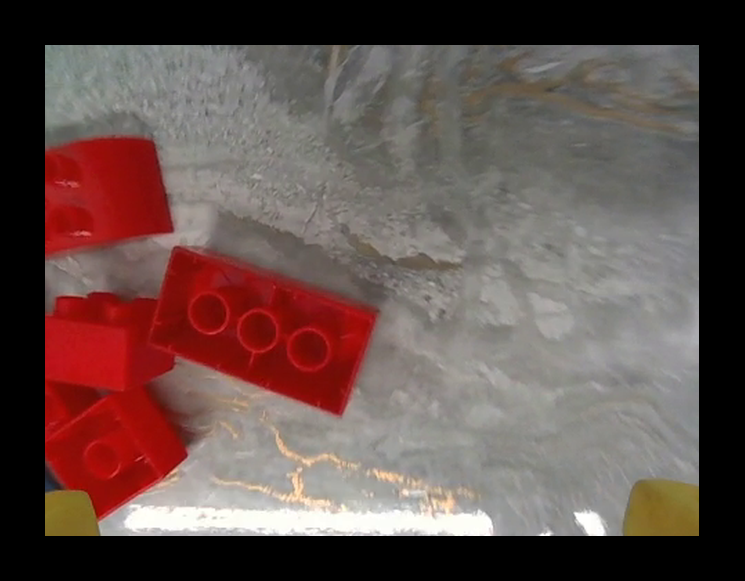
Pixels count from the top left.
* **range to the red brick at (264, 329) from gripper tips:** 0.08 m
